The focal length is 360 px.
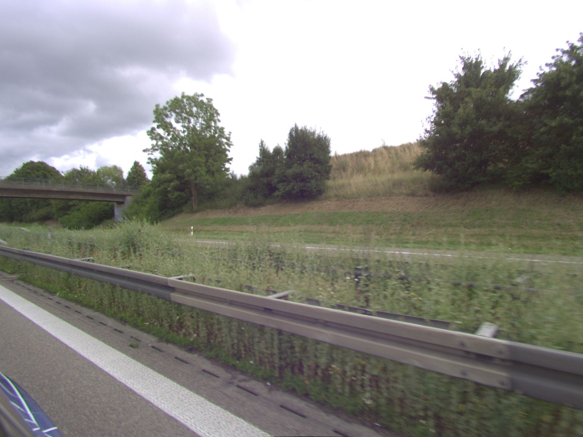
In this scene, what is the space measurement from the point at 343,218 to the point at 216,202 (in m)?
17.7

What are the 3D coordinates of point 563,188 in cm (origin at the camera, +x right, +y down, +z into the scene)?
(1303, -140, 1681)

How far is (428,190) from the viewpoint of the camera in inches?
881

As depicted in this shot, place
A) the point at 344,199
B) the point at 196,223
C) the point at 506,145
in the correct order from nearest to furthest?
1. the point at 506,145
2. the point at 344,199
3. the point at 196,223

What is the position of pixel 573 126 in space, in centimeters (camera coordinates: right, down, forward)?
(1272, -402, 1581)

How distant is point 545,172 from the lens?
17763 millimetres

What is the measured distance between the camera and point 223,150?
3914 centimetres

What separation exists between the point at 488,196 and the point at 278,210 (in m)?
16.4

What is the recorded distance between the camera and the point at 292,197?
3020cm

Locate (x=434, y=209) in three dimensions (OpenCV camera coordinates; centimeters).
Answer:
(830, -48, 2077)

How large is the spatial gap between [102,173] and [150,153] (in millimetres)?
46432

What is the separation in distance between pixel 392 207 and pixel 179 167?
80.3 ft

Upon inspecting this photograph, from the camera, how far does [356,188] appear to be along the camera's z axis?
2706cm

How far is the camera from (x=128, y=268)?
10.5m

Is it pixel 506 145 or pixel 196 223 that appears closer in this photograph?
pixel 506 145

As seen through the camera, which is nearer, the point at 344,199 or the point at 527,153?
the point at 527,153

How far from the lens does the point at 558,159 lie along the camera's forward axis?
16603 mm

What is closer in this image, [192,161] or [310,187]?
[310,187]

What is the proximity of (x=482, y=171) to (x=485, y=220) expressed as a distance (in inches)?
153

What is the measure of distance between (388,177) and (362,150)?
406 inches

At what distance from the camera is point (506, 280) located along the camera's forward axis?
381 centimetres

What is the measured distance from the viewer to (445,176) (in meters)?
21.9

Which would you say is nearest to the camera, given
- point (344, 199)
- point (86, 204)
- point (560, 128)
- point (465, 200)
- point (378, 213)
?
point (560, 128)
